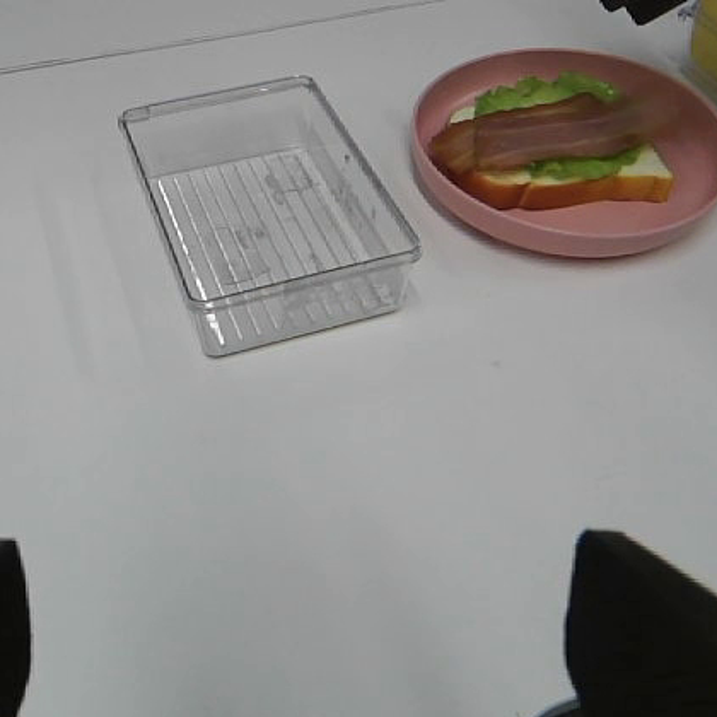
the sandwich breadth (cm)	14.8
